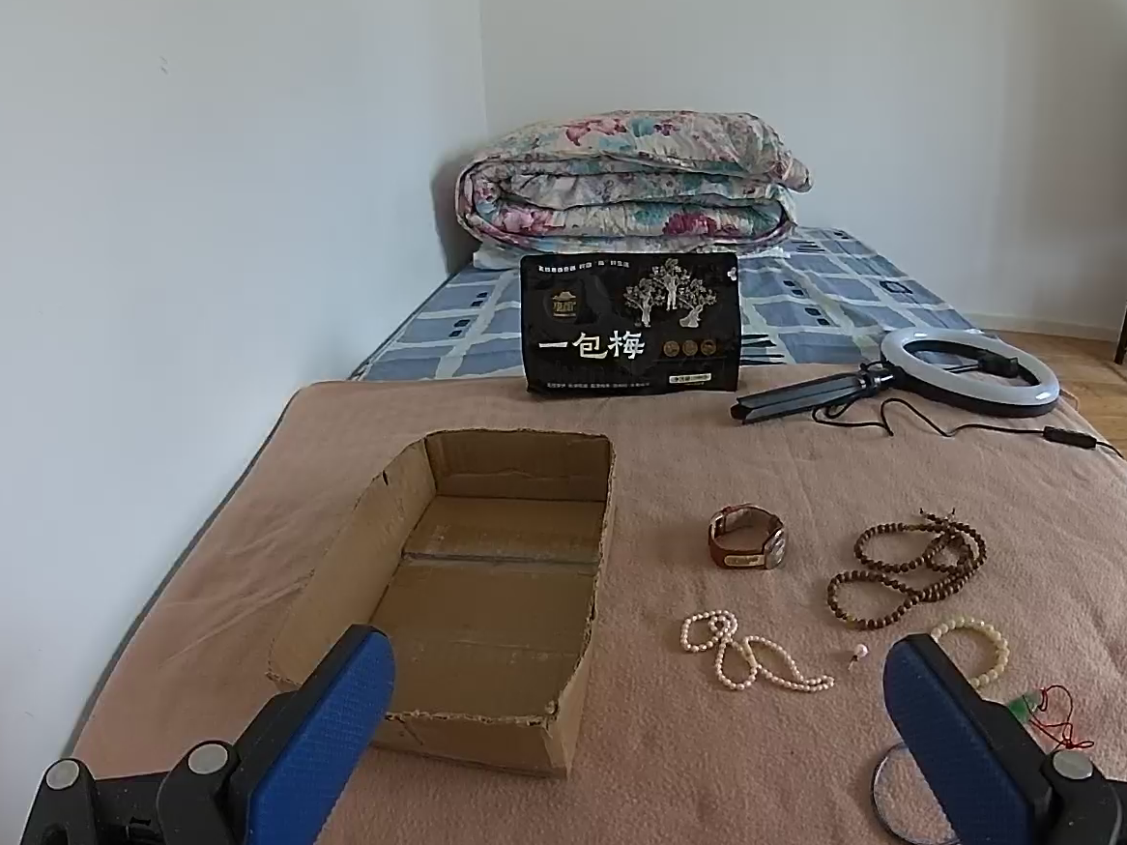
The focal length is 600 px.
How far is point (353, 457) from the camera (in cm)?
55.9
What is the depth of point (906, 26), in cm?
126.9
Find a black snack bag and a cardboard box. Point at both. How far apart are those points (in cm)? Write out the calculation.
Black snack bag: pixel (611, 324), depth ≈ 62.6 cm
Cardboard box: pixel (472, 550), depth ≈ 43.5 cm
Gap across the image ≈ 23.5 cm
Depth gap = 62.6 - 43.5 = 19.1 cm
Distance = √(gap across the image² + depth gap²) = √(23.5² + 19.1²) = 30.3 cm
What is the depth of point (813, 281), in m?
1.092
